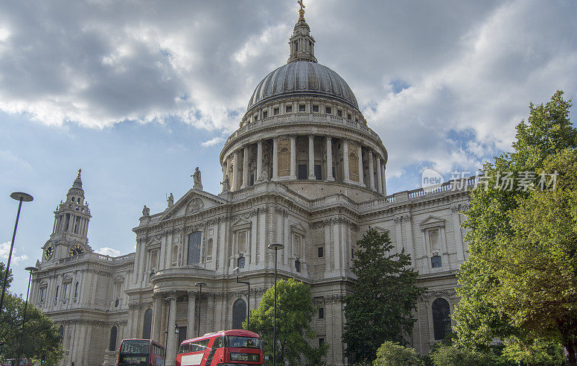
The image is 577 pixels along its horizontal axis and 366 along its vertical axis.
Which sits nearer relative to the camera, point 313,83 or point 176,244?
point 176,244

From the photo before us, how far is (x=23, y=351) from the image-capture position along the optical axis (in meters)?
48.4

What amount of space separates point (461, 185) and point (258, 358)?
89.8ft

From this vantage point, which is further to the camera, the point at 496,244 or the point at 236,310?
the point at 236,310

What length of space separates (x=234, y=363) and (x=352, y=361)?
60.3ft

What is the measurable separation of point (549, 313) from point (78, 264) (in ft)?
213

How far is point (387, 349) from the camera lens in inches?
1269

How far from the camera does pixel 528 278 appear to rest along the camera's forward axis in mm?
19463

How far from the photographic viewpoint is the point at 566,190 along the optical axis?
20.9 m

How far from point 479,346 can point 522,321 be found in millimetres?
5136

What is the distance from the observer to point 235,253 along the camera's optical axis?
1853 inches

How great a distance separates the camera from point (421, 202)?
160 feet

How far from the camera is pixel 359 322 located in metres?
38.6

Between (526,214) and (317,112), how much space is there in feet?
154

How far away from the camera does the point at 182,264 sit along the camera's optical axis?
5064 cm

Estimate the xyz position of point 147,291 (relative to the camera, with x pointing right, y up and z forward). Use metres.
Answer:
(-14.61, -11.21, 52.19)

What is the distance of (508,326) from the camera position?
78.6ft

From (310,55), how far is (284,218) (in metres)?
39.0

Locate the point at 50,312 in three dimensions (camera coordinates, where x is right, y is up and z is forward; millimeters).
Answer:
(-33576, -18253, 70857)

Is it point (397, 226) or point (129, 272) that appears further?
point (129, 272)

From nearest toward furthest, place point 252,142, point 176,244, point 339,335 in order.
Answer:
point 339,335, point 176,244, point 252,142

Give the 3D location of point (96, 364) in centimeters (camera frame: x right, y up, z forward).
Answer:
(-2542, -2394, 6656)

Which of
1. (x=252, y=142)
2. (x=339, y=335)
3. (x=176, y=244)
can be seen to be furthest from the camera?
(x=252, y=142)
